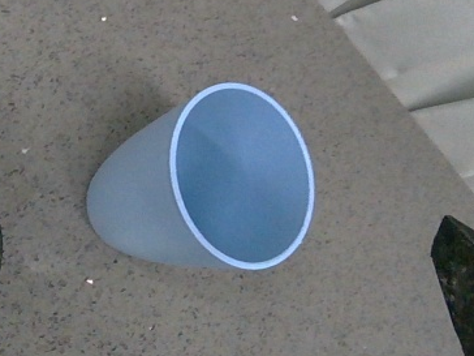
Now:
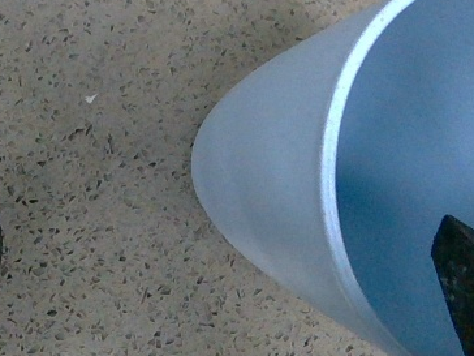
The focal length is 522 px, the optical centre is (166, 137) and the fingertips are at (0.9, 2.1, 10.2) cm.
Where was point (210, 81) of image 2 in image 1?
[102, 148]
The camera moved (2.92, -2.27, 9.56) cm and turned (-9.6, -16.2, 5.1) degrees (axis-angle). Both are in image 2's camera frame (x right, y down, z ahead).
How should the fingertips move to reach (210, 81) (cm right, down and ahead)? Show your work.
Same point in image 1: (102, 148)
Lens distortion: small
Without the rotation = (102, 148) rotated by (9.6, 16.2, -5.1) degrees = (248, 58)
Parallax in x = 248 − 210 = 38 px
Pixels from centre = 248 − 166 = 82 px
Depth = (focal length × move right − pixels from centre × move ahead) / parallax = (522 × 2.92 − 82 × 9.56) / 38 = (1524.24 − 783.92) / 38 = 740.32 / 38 = 19.5 cm
Right of the camera = (x − centre x) × depth / focal length = (210 − 166) × 19.5 / 522 = 1.6 cm
Down from the camera = (y − centre y) × depth / focal length = (81 − 137) × 19.5 / 522 = -2.1 cm
From the fingertips = (right, down, depth) − fingertips = (1.6, -2.1, 19.5) − (0.9, 2.1, 10.2) = (0.7, -4.2, 9.3) cm
Is that point where the fingertips would close? no
